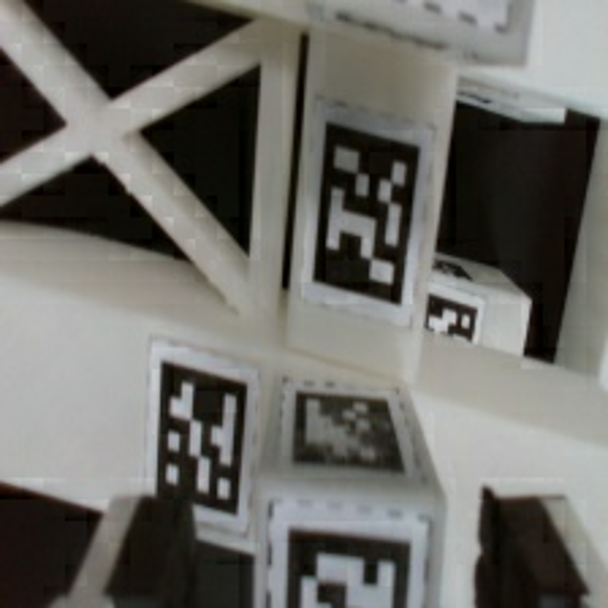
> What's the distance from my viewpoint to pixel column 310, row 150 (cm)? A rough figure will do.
9 centimeters or so.
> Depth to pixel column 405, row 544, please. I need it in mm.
70 millimeters.
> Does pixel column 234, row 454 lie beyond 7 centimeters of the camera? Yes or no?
Yes
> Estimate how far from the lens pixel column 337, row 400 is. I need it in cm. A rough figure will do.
It's roughly 9 centimeters from the lens.
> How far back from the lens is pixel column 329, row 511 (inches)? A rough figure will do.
The depth is 3 inches.
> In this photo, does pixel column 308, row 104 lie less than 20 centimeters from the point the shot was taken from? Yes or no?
Yes
